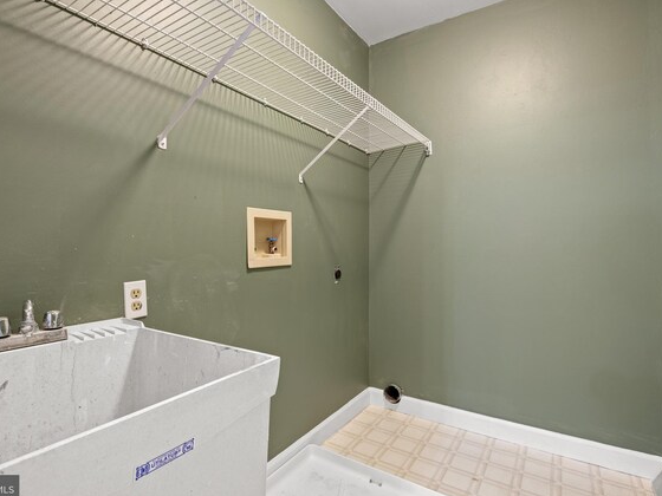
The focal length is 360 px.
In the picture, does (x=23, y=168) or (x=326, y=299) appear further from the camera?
(x=326, y=299)

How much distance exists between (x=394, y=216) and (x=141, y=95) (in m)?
1.46

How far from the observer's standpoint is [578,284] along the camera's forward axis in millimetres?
1681

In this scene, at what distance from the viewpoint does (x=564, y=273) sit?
1.71 meters

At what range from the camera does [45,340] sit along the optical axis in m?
0.71

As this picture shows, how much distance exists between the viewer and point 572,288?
169cm

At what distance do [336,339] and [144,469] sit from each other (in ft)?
4.77

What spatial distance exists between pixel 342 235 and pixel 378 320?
0.60m

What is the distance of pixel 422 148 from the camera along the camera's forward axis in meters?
2.03

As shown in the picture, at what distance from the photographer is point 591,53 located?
166 cm

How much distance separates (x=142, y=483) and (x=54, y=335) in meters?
0.43

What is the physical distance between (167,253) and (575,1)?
6.72 feet

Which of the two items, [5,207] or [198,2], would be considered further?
[198,2]

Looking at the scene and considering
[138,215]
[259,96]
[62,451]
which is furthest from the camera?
[259,96]

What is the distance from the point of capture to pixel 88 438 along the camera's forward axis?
40 cm

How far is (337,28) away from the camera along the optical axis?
6.21 ft

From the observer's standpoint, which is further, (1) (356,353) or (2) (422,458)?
(1) (356,353)

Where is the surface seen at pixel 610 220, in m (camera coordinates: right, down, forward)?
(1.20, -0.12, 1.62)

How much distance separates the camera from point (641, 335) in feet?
5.15

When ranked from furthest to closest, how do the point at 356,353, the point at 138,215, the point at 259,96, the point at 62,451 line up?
the point at 356,353
the point at 259,96
the point at 138,215
the point at 62,451

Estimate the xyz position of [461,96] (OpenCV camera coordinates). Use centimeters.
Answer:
(68, -79, 193)

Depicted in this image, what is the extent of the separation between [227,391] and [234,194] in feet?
2.78

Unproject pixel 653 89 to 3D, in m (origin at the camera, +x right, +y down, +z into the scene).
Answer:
(1.32, -0.66, 1.56)
